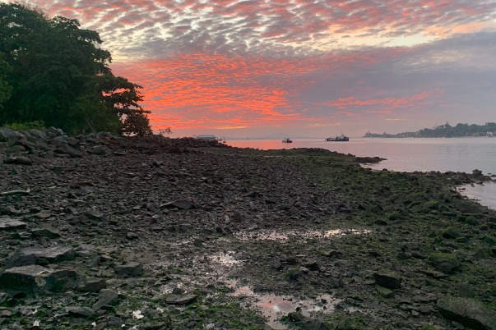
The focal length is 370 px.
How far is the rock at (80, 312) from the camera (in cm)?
460.2
